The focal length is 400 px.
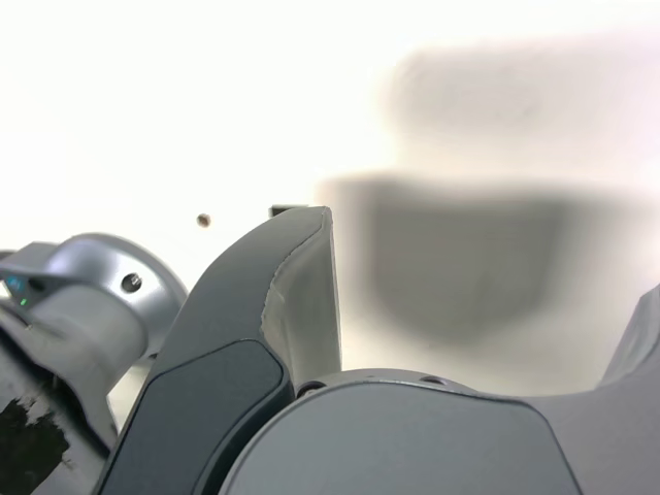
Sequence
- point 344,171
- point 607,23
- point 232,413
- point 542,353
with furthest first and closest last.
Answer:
point 542,353 → point 344,171 → point 607,23 → point 232,413

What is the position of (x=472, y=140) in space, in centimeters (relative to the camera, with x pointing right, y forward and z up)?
(6.3, 17.3, 4.6)

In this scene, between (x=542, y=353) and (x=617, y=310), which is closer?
(x=617, y=310)

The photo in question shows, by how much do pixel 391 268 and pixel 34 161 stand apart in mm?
214

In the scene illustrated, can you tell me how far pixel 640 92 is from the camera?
0.493 ft

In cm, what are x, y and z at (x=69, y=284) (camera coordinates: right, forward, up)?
(-15.4, 23.9, -2.1)

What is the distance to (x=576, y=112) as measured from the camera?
0.159 m

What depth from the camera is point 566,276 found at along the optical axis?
0.641 feet

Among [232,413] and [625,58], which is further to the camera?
[625,58]

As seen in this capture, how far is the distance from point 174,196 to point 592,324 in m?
0.232

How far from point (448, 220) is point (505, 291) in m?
0.051

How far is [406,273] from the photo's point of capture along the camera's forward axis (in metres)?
0.215

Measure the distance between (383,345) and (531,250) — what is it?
101 millimetres

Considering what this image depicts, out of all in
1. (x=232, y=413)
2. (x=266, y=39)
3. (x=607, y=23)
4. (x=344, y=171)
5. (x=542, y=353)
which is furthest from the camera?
(x=542, y=353)

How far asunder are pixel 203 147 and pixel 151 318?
115 millimetres

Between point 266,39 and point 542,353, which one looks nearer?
point 266,39

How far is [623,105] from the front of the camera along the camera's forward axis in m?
0.154

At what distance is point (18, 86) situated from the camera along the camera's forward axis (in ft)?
0.684

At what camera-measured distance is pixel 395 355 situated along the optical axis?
0.246m

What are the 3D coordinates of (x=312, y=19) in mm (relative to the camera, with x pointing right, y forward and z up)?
(-6, 162, 93)

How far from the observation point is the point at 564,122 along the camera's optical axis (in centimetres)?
16.1

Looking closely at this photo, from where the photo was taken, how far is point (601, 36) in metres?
0.144

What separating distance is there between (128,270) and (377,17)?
0.192 meters
